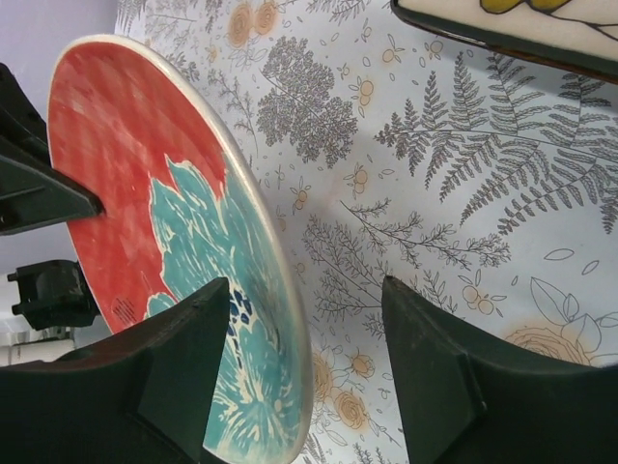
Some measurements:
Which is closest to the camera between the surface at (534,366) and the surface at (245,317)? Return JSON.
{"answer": "surface at (534,366)"}
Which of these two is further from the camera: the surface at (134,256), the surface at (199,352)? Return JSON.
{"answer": "surface at (134,256)"}
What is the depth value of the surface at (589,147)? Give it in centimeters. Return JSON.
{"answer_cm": 17.0}
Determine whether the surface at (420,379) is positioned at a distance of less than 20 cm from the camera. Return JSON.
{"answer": true}
